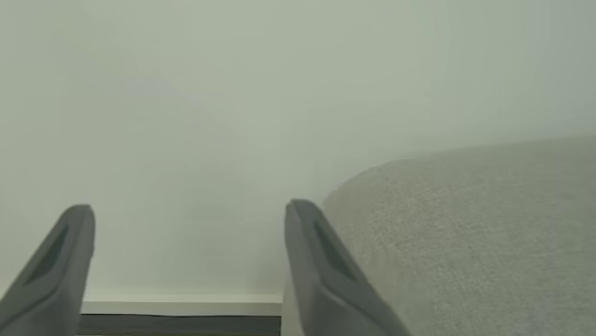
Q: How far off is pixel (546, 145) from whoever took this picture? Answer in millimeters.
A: 333 mm
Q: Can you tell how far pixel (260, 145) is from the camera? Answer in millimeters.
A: 468 mm
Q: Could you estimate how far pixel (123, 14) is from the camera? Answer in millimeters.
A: 378 mm
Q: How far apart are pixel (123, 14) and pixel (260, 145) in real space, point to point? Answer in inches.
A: 7.0 in
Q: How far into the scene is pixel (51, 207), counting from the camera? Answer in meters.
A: 0.494 m
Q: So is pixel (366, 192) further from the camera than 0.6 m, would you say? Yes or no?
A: No
